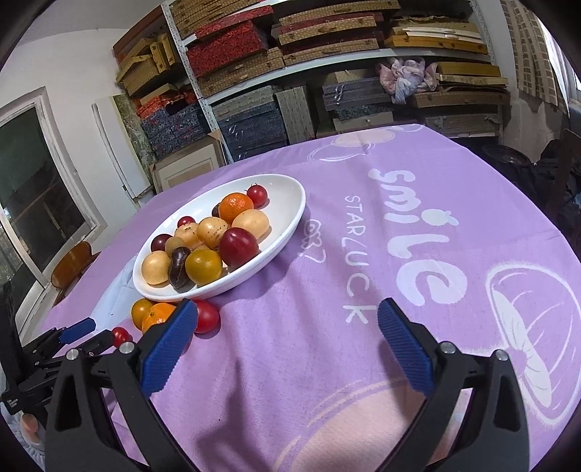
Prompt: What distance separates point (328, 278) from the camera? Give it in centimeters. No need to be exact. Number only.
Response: 20

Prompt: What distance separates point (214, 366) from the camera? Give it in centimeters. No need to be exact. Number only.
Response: 16

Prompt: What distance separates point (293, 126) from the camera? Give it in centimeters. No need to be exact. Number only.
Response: 122

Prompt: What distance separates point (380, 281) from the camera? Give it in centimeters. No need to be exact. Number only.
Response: 17

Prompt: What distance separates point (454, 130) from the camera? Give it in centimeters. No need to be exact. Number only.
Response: 88

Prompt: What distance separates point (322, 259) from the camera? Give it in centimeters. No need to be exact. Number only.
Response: 22

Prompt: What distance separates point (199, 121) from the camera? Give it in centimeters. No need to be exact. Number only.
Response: 128

